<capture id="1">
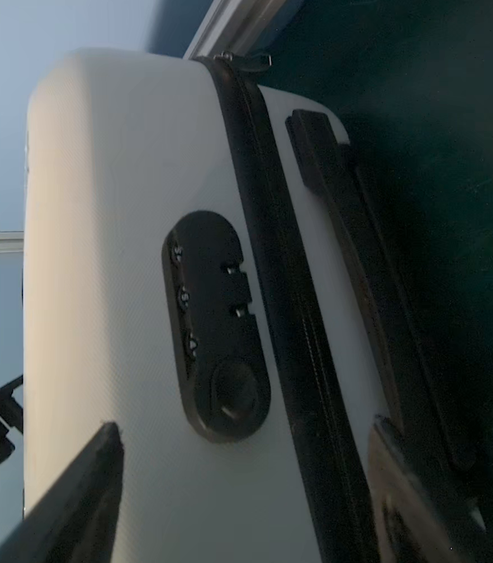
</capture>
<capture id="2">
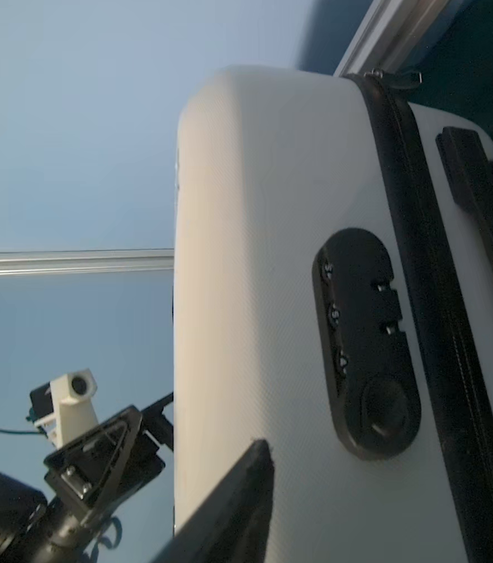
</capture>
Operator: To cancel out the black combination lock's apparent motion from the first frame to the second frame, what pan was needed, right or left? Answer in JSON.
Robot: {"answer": "right"}
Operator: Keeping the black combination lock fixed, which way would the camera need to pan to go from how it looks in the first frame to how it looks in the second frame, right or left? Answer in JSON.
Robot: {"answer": "left"}
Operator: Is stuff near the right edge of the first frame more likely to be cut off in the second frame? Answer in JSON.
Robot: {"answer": "yes"}
